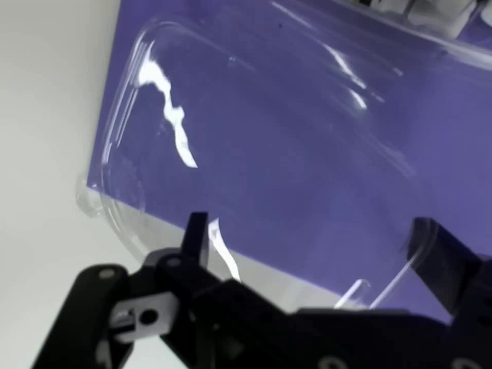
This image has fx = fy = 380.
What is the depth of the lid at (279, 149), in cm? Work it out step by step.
True size ≈ 18.8 cm
Opposite edges: (113, 106), (421, 187)
Size in pixels = √((421 − 113)² + (187 − 106)²) = 318 px
Distance from the camera = focal length × true size ÷ size in pixels = 380 × 18.8 ÷ 318 = 22.5 cm
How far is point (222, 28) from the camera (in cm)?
20.9
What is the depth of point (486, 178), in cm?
17.2
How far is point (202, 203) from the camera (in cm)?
22.9
